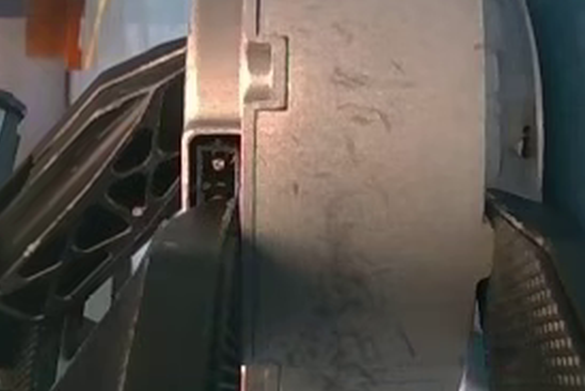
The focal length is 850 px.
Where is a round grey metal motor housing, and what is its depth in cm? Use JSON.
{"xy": [342, 50], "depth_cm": 8.8}
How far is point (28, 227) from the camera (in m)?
0.15
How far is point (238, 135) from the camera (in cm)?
9.6
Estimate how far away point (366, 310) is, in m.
0.09
